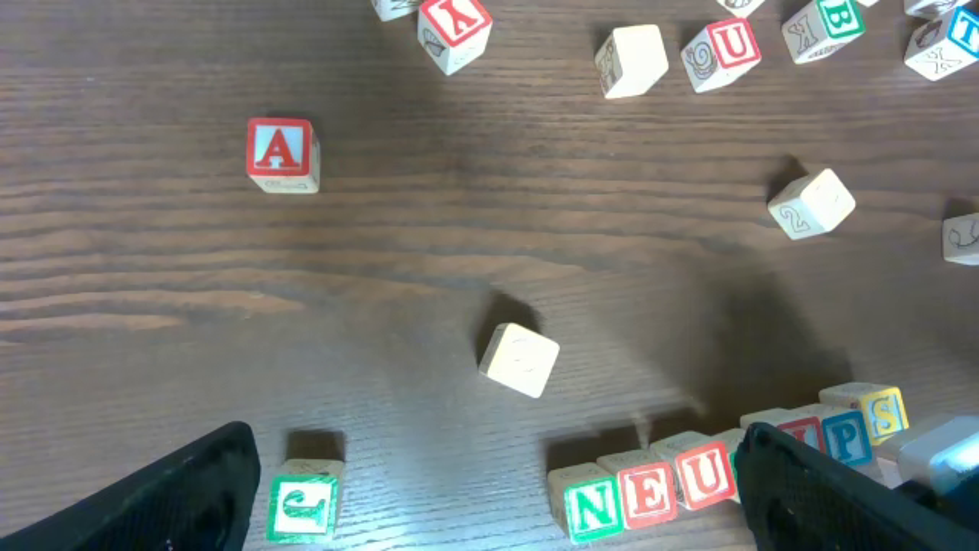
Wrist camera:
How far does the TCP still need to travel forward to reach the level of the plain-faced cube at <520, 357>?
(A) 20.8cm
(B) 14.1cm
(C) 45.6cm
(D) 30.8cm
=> B
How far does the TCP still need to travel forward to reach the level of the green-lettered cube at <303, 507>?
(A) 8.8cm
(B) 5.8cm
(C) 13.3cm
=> A
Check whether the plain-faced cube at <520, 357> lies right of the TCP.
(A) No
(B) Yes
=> B
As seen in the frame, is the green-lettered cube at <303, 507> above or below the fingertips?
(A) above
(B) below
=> B
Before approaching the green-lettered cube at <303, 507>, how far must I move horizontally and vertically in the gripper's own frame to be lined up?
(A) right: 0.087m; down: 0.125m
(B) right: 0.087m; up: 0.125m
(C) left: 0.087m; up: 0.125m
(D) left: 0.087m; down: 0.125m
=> D
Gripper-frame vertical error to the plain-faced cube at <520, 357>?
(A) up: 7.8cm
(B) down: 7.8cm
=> B
